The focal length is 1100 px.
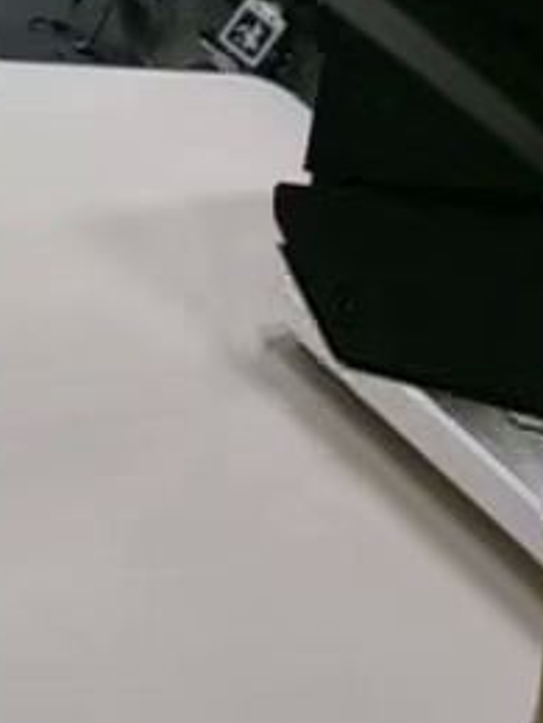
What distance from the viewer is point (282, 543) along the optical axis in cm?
47.5

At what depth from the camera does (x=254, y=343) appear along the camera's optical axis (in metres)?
0.601

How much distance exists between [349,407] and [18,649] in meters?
0.288

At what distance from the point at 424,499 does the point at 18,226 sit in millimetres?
253

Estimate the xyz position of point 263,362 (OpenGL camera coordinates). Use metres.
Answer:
(-0.004, -0.001, -0.591)

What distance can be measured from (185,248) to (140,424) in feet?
0.616

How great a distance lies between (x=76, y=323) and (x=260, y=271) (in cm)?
18.7

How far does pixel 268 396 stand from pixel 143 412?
9.1 centimetres

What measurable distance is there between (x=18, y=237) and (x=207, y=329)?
0.356 feet

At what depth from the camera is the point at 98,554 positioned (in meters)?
0.408

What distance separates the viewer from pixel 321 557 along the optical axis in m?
0.483

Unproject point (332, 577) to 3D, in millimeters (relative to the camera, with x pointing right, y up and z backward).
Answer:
(27, -94, -476)

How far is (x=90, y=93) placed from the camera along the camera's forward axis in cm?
74.7

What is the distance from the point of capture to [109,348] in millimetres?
519

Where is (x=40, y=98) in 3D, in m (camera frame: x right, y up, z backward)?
(-0.145, 0.166, -0.695)

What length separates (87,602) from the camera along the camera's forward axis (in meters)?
0.385

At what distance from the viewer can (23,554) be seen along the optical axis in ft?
1.264

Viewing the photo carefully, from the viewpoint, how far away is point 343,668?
433 millimetres
